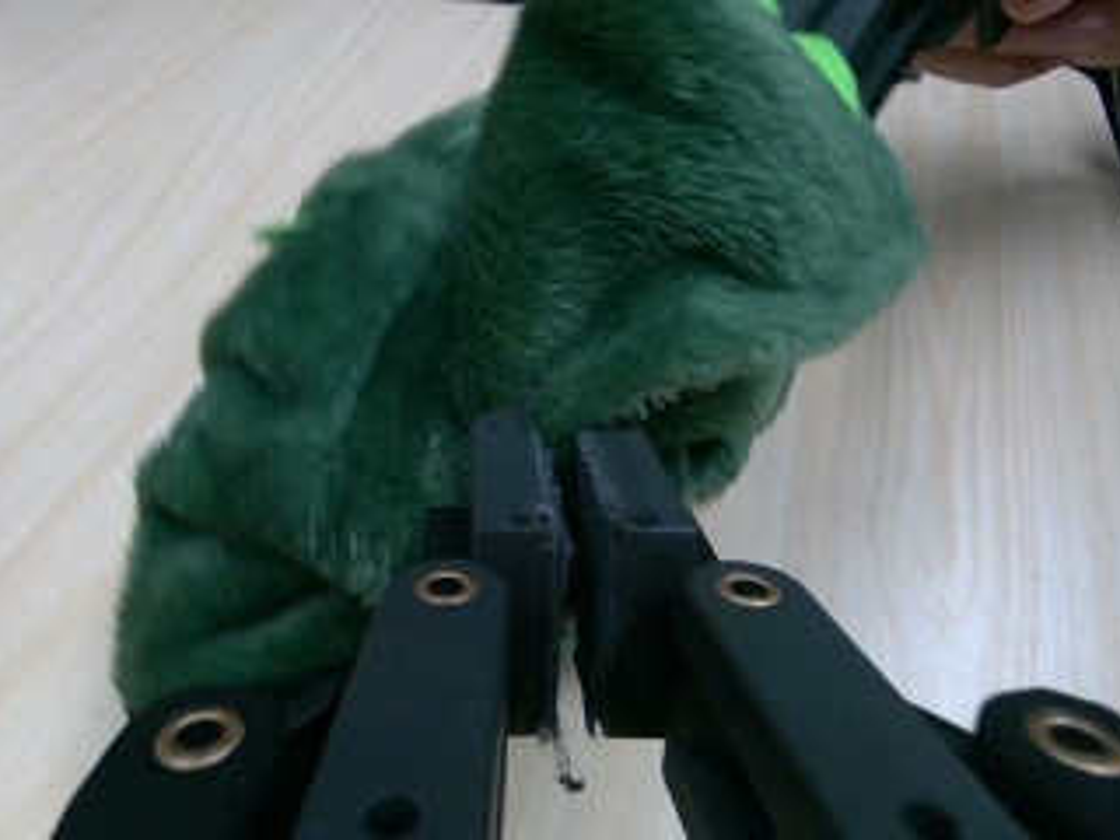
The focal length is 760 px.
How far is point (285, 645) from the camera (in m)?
0.11
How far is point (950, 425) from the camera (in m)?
0.21
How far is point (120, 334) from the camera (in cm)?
24.9
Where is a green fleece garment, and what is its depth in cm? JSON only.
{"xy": [628, 236], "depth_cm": 9.6}
